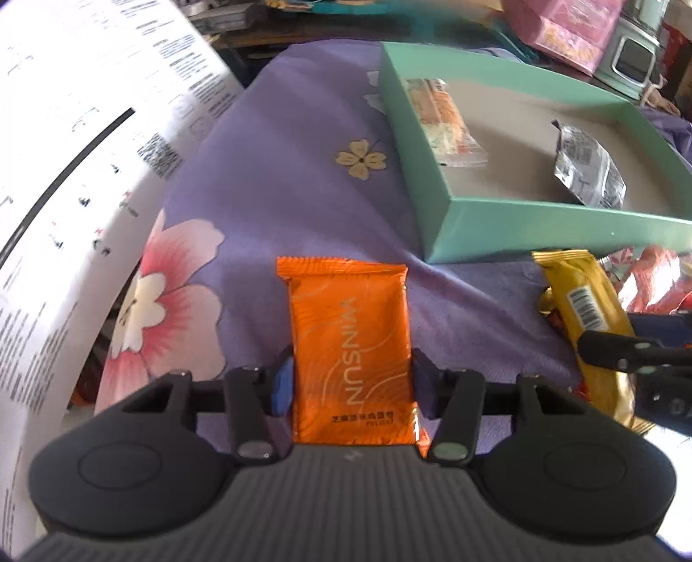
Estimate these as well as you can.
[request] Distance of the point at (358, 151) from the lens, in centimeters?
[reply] About 25.8 centimeters.
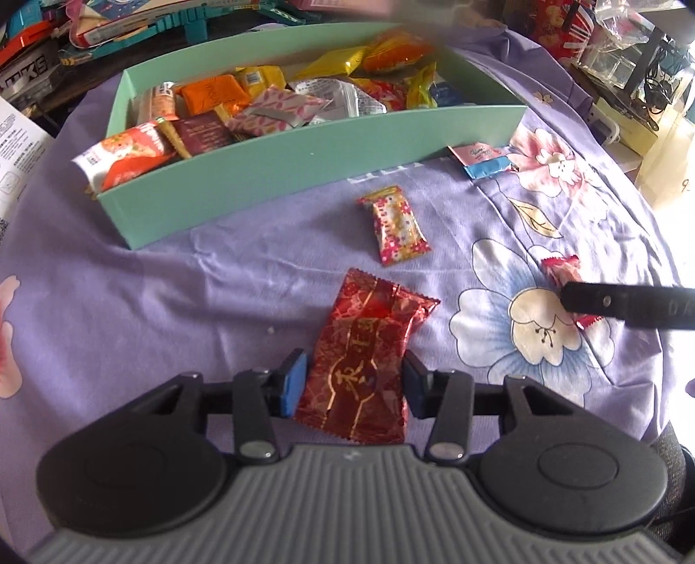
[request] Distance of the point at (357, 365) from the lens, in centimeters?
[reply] About 14.3 centimeters.
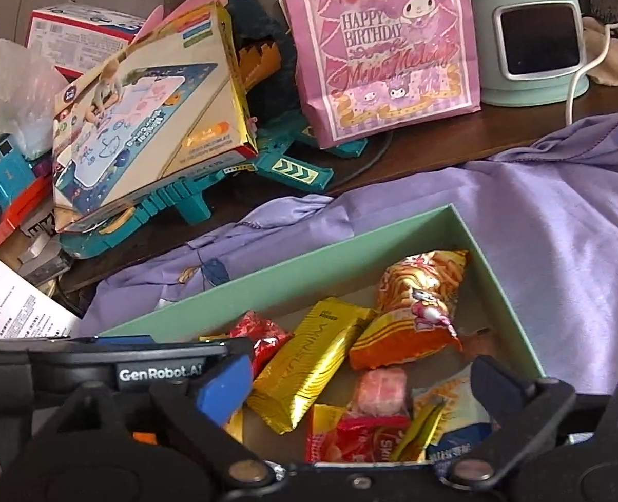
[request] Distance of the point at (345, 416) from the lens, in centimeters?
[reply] About 23.0 centimeters.
